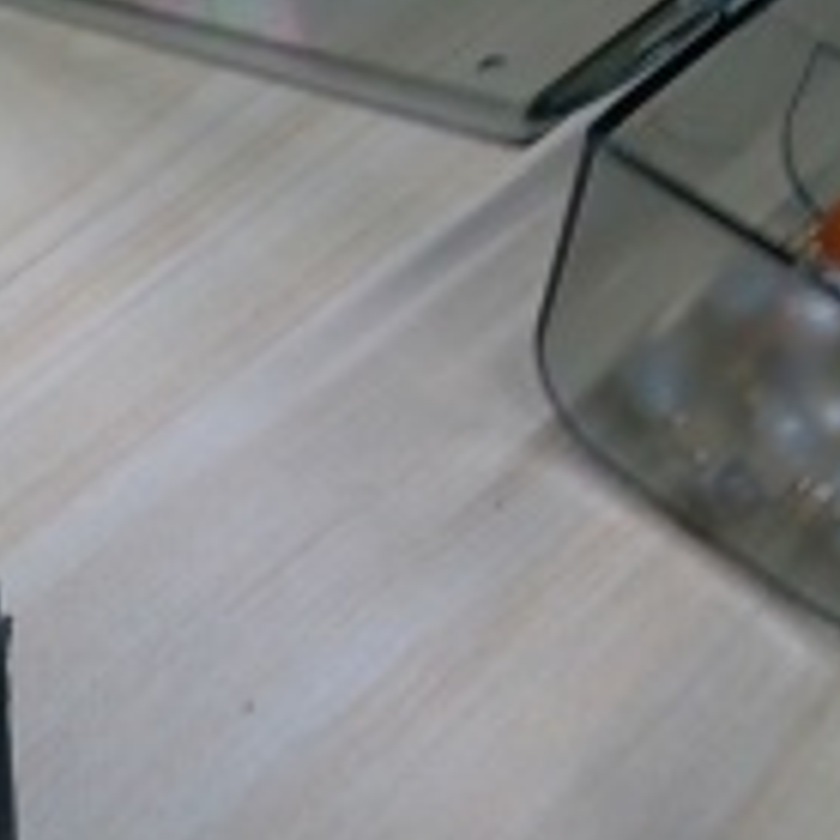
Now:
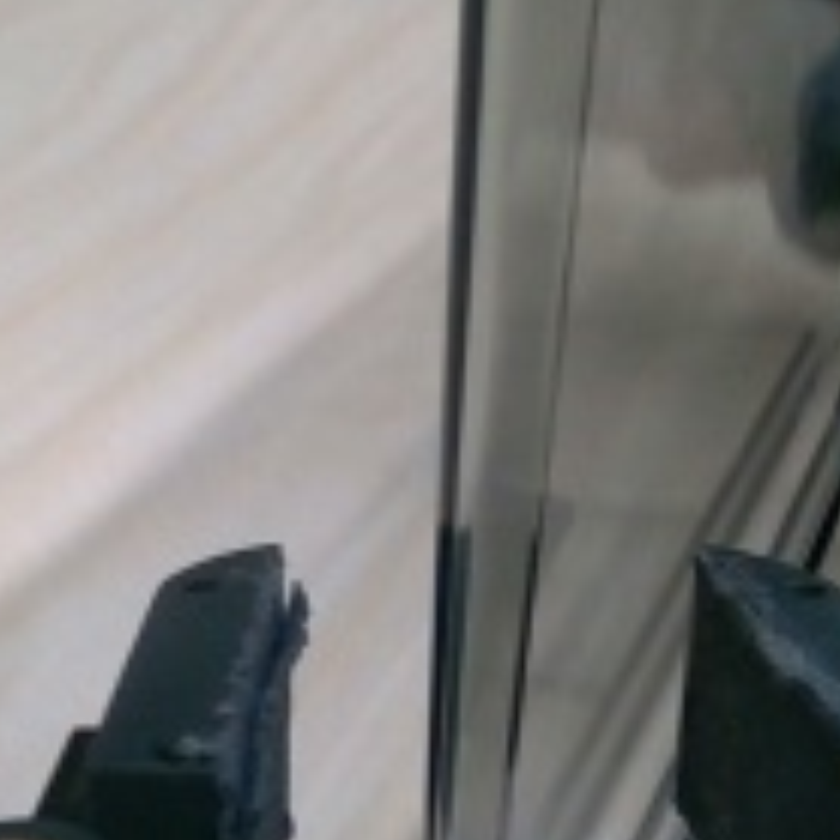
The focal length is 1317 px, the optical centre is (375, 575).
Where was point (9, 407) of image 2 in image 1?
out of view
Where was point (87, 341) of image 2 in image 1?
out of view
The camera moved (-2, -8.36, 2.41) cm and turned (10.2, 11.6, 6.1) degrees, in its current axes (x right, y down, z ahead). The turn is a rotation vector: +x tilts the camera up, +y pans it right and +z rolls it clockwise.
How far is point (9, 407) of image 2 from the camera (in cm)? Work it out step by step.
Match in image 1: out of view, so can't triangulate
Estimated depth ≈ 24.8 cm
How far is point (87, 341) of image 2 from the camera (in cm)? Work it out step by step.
Match in image 1: out of view, so can't triangulate
Estimated depth ≈ 26.5 cm
